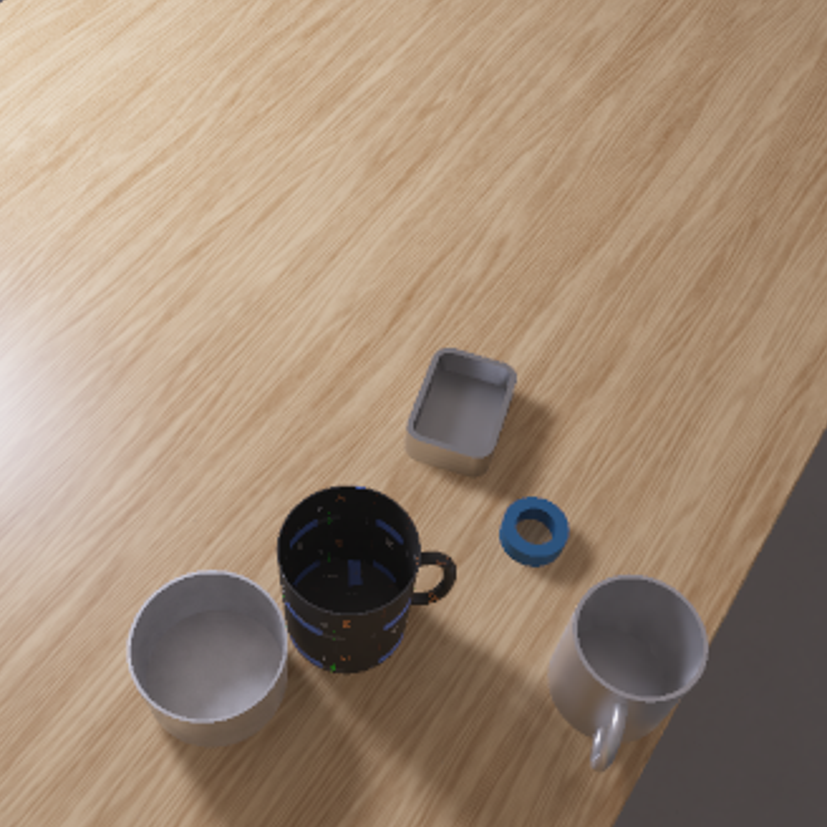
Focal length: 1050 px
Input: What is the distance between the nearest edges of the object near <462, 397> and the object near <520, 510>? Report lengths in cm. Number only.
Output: 4.1
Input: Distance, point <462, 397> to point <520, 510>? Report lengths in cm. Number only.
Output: 12.4
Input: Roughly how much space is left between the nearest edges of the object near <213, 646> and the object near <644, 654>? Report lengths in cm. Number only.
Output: 19.1
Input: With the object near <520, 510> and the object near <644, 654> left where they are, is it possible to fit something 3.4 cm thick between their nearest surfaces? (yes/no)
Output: yes
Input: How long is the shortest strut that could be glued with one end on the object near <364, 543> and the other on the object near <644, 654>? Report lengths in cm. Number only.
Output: 8.4
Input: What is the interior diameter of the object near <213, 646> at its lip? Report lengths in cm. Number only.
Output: 10.6
